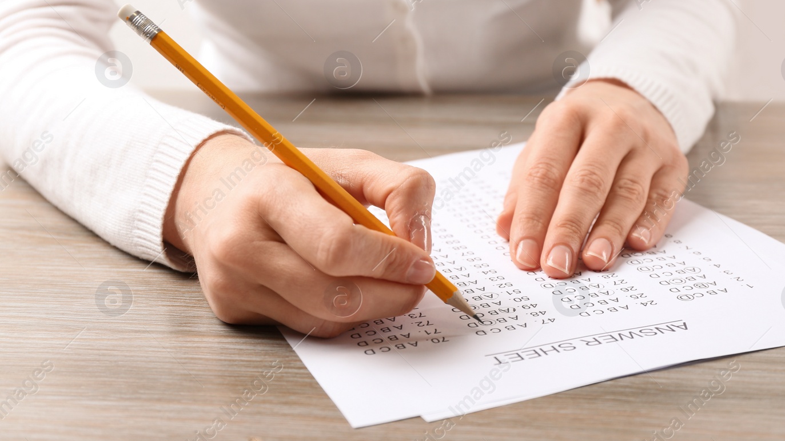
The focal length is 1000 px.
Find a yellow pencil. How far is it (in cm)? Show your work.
Location: (272, 139)
Edge pixels: (121, 7), (475, 315)
Size in pixels = √((475 − 121)² + (315 − 7)²) = 469 px
Physical size ≈ 18.0 cm
Depth = focal length × physical size / size in pixels = 1000 × 18.0 / 469 = 38.4 cm
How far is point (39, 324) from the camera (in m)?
0.39
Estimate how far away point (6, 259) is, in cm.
44.6
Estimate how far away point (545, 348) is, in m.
0.37
